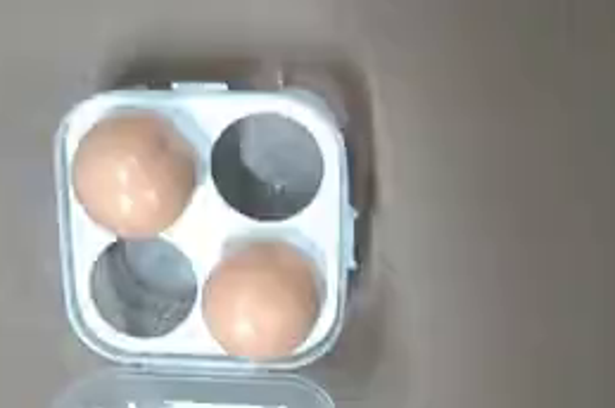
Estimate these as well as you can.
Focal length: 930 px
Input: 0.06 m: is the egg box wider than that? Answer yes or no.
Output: Yes
